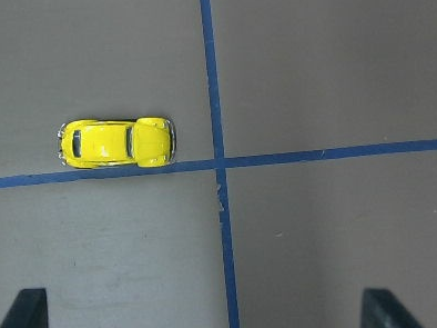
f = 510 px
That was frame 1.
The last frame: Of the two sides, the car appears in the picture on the left.
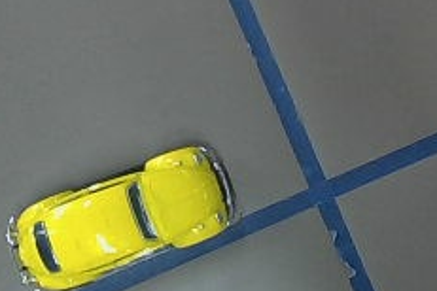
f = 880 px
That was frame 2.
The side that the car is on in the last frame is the left.
